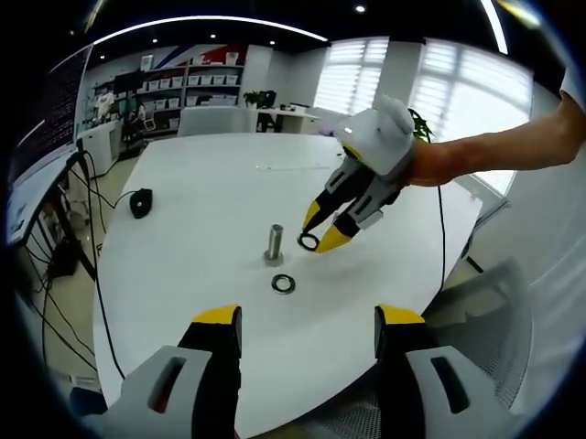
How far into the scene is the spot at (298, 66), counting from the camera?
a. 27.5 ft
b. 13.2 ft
b
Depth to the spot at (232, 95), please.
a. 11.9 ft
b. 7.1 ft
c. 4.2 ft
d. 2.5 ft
a
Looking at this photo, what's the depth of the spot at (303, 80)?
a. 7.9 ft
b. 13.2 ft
b
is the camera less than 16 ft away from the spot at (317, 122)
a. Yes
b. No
a
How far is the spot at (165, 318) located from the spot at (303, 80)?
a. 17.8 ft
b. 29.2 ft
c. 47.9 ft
a
